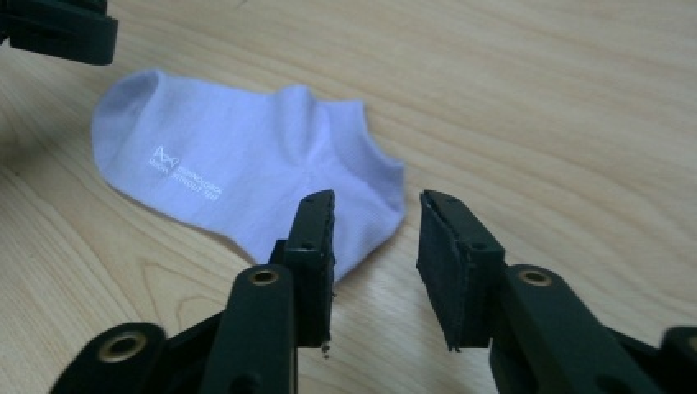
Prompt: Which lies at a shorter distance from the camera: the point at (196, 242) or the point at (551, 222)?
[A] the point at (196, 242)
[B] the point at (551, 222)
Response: [B] the point at (551, 222)

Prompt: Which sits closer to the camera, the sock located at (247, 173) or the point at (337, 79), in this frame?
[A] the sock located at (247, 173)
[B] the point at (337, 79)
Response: [A] the sock located at (247, 173)

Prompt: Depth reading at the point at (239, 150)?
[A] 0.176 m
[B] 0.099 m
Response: [A] 0.176 m

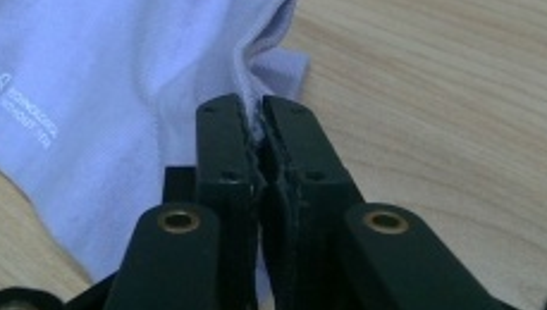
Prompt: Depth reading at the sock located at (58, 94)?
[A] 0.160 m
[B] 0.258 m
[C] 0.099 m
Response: [A] 0.160 m

